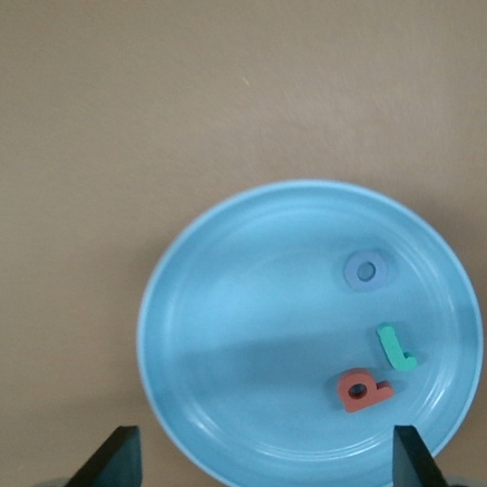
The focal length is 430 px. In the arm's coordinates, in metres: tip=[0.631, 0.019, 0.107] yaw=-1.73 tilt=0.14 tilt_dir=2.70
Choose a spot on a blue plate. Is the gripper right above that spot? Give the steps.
Blue plate: pixel (268, 300)
Spot straight below the gripper: (285, 335)
Gap right in the picture ≈ -0.010 m
Gap up in the picture ≈ 0.023 m
Picture right, in the arm's axes = (cos(yaw), sin(yaw)) = (cos(-1.73), sin(-1.73)) = (-0.159, -0.987)
Picture up, in the arm's axes = (-sin(yaw), cos(yaw)) = (0.987, -0.159)
Move = gap right · picture right + gap up · picture up = -0.010 · (-0.159, -0.987) + 0.023 · (0.987, -0.159) = (0.024, 0.006) m
Target = tip + move = (0.631, 0.019) + (0.024, 0.006) = (0.655, 0.025) m
Length of the move = √(0.024² + 0.006²) = 0.025 m
Lined up (within 0.02 m)? 0.025 ≥ 0.02, so no
